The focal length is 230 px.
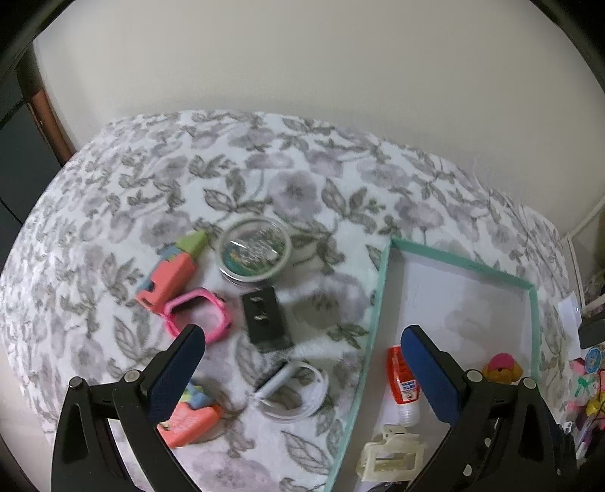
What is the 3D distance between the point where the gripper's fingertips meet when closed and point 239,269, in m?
0.086

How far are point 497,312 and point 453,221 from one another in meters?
0.132

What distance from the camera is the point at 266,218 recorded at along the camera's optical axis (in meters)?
0.217

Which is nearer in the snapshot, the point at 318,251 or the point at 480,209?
the point at 318,251

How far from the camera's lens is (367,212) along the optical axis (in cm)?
26.0

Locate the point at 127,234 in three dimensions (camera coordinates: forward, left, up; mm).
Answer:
(244, 232, 34)

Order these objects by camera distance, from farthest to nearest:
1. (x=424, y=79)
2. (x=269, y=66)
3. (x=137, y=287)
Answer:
(x=269, y=66), (x=424, y=79), (x=137, y=287)

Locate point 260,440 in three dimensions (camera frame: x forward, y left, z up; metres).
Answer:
(0.151, 0.035, -0.153)

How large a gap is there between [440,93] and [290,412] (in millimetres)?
456

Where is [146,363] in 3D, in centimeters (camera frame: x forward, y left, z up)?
(17.6, 15.3, -10.2)

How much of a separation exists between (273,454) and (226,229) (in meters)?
0.209

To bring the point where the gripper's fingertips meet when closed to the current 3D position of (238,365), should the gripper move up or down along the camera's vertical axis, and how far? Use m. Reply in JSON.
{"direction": "down", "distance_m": 0.057}

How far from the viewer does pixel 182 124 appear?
0.371 m

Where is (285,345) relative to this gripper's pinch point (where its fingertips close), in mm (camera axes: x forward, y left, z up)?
(49, 13, -34)

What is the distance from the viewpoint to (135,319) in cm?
19.5

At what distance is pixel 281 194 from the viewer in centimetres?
27.0

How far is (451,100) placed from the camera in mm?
245

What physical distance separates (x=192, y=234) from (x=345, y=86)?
33.1cm

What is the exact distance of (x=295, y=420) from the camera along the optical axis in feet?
0.488

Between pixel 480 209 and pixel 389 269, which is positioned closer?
pixel 389 269

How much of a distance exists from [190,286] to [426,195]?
31.2 centimetres

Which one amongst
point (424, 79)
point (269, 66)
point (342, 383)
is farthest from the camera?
point (269, 66)

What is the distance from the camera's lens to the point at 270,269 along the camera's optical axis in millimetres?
193

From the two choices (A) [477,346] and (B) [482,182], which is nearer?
(A) [477,346]

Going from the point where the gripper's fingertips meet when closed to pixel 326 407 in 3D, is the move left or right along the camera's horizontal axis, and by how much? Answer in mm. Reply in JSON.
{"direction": "right", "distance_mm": 22}

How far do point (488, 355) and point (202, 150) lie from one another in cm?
48.1

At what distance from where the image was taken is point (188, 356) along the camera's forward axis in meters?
0.087
